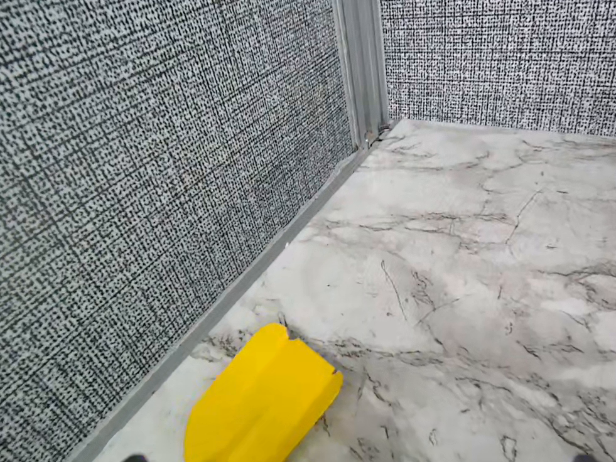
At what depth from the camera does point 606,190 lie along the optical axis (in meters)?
0.33

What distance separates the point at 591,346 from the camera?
0.758 ft

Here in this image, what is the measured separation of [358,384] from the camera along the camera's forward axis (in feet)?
0.82

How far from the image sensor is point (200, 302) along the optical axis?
15.77 inches

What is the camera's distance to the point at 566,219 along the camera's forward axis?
0.32m

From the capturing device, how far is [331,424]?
23.5 cm

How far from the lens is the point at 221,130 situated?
0.39 metres

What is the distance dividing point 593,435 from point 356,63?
1.456 feet

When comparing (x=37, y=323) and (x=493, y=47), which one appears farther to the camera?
(x=493, y=47)

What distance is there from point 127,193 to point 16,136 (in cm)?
7.6

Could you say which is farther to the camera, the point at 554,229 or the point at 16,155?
the point at 554,229

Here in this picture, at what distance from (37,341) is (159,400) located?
89 mm

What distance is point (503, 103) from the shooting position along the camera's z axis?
0.47 m

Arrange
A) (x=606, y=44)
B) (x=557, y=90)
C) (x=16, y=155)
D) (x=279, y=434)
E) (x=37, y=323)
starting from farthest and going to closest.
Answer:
(x=557, y=90), (x=606, y=44), (x=37, y=323), (x=16, y=155), (x=279, y=434)

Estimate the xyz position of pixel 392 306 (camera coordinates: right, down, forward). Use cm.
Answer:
(6.1, 5.0, 29.0)

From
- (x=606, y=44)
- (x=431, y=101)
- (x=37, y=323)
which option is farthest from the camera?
(x=431, y=101)

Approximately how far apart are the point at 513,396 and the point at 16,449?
31.1 centimetres

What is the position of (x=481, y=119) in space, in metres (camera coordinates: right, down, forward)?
(0.216, -0.127, 0.497)

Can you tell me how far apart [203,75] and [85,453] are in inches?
11.08

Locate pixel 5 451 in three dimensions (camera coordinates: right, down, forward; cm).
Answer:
(-18.8, 13.0, 28.6)

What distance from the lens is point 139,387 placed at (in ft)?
1.14

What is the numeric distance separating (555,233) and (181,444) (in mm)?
293

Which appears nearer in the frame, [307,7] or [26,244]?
[26,244]
